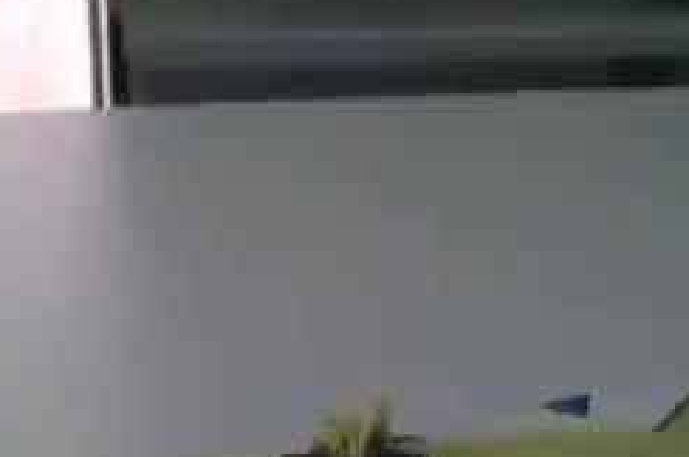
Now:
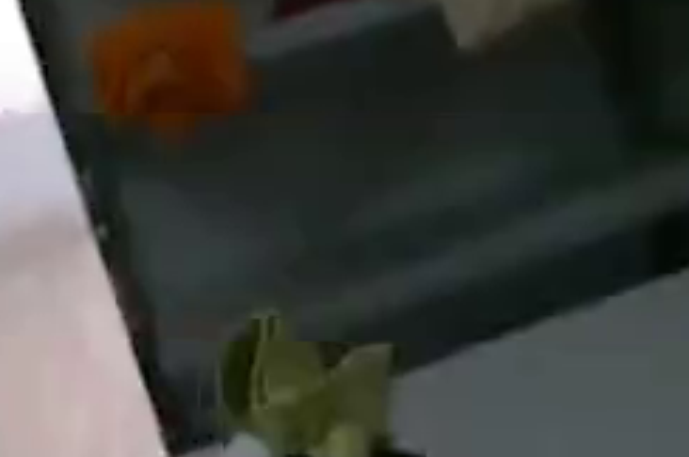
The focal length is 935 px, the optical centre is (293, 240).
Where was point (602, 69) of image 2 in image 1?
out of view
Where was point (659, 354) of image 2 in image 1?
[673, 143]
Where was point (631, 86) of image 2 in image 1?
out of view
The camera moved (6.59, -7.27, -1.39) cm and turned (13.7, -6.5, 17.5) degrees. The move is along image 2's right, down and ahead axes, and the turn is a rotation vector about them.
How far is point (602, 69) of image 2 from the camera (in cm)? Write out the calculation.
Match in image 1: out of view, so can't triangulate
Estimated depth ~ 165.9 cm
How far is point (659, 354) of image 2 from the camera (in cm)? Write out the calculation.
Match in image 1: (673, 143)
Lens distortion: small
Without the rotation = (673, 143) rotated by (-13.7, 6.5, -17.5) degrees = (781, 233)
Disparity in x = 781 - 659 = 122 px
Pixels from centre = 781 - 293 = 488 px
Depth = (focal length * move right - pixels from centre * move ahead) / disparity = (935 * 6.59 - 488 * (-1.39)) / 122 = (6161.65 - (-678.32)) / 122 = 6839.97 / 122 = 56.1 cm
